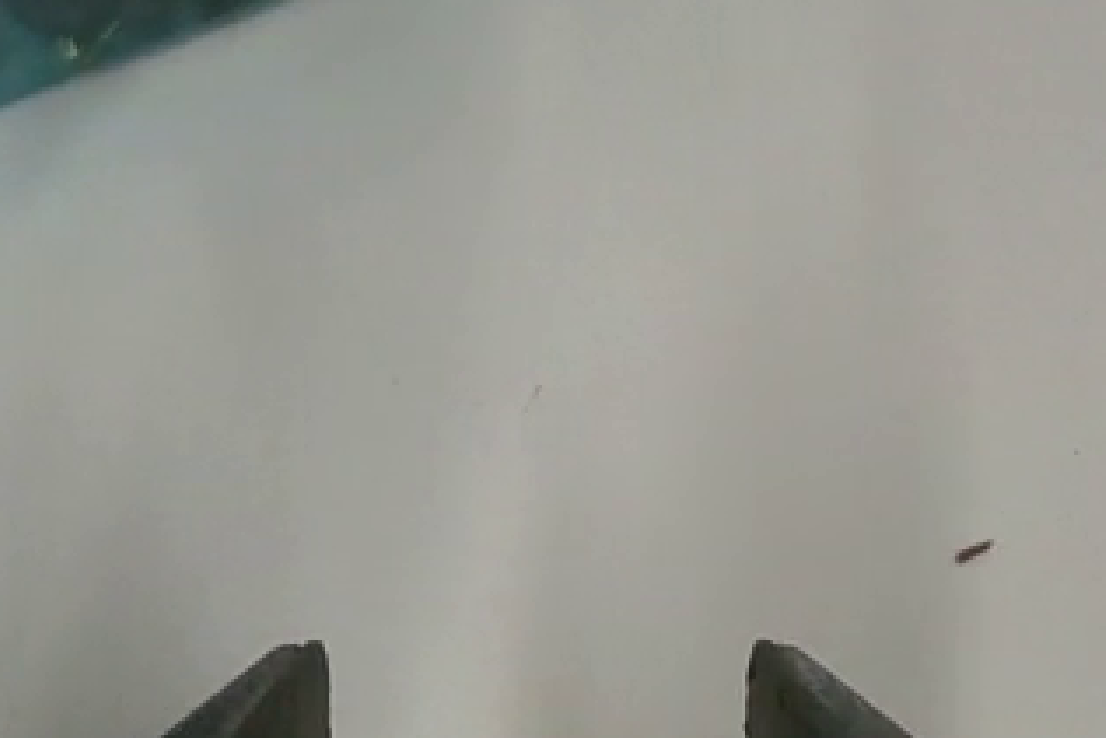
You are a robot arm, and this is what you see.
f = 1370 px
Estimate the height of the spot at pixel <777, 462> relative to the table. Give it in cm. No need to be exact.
It's 0 centimetres up.
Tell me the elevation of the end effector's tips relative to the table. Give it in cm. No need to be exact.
I'd estimate 20 centimetres.
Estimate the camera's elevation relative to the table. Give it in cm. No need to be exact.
The camera is at 34 centimetres.
